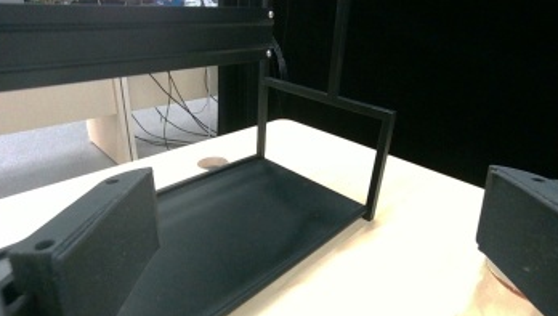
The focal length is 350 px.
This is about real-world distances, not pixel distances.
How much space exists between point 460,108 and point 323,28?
0.58 meters

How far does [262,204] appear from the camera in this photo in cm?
41.0

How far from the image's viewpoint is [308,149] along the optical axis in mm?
587

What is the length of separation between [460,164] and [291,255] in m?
0.95

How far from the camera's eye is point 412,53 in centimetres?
111.4

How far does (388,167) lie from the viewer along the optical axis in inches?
21.12

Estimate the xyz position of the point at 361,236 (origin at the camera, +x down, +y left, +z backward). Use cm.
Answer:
(8.5, -9.0, -37.6)

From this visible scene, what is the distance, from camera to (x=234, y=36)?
400 millimetres

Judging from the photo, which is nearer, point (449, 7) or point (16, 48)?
point (16, 48)

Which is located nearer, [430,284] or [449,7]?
[430,284]

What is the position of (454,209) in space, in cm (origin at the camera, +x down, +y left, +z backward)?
(6.5, -22.2, -43.2)

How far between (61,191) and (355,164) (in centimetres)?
40.4

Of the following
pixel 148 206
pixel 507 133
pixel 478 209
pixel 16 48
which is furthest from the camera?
pixel 507 133

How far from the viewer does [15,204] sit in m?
0.41

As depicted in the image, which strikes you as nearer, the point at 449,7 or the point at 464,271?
the point at 464,271

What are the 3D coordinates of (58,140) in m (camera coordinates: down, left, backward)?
(-0.104, 1.299, -2.085)

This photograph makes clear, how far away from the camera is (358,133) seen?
131.7 centimetres

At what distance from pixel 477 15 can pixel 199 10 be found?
922 mm

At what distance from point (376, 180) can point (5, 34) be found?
352mm

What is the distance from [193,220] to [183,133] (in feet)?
6.11

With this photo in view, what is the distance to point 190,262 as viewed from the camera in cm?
32.1

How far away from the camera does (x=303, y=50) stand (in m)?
1.40

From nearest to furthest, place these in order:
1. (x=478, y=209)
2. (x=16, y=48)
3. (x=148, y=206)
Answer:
(x=148, y=206) < (x=16, y=48) < (x=478, y=209)
